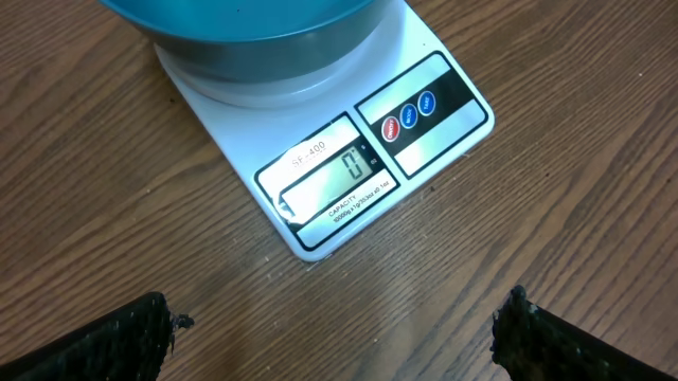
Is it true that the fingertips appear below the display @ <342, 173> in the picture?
Yes.
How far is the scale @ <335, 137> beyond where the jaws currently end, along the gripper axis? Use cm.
Approximately 12.8 centimeters.
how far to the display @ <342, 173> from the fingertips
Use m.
The display @ <342, 173> is 0.117 meters away.
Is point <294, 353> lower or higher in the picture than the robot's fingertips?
Point <294, 353> is lower in the picture.
